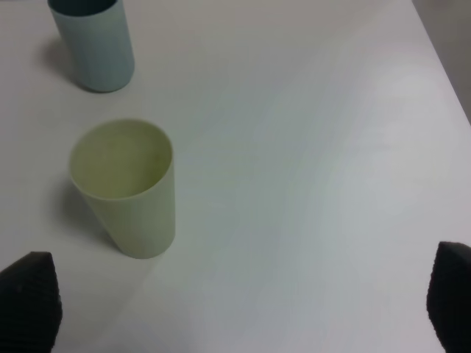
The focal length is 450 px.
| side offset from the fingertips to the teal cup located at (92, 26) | Left 12.9 centimeters |
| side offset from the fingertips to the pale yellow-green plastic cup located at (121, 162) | Left 8.9 centimeters |
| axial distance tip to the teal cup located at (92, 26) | 35.6 centimeters |
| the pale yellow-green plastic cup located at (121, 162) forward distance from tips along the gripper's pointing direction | 24.7 centimeters |
